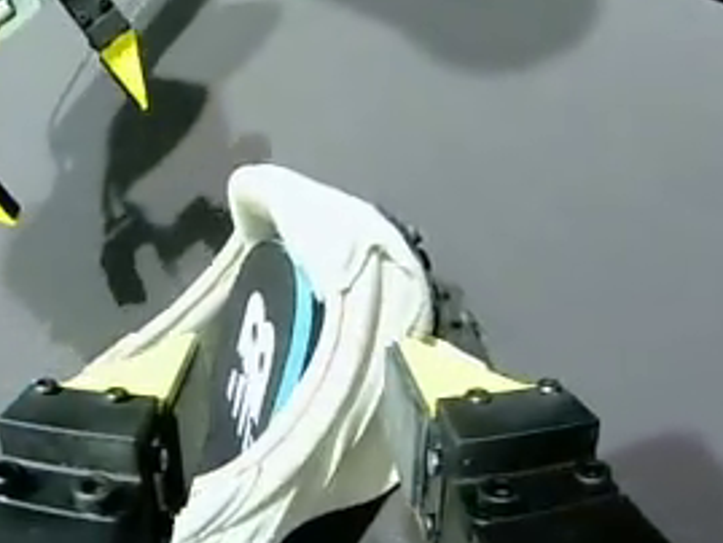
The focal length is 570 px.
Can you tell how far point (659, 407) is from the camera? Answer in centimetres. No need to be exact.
20 centimetres
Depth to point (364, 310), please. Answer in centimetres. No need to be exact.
17 centimetres
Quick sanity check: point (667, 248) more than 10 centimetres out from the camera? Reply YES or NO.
YES
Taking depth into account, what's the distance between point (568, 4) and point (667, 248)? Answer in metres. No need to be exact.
0.19 metres
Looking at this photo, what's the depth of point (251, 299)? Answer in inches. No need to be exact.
8 inches
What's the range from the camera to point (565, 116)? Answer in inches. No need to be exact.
11 inches
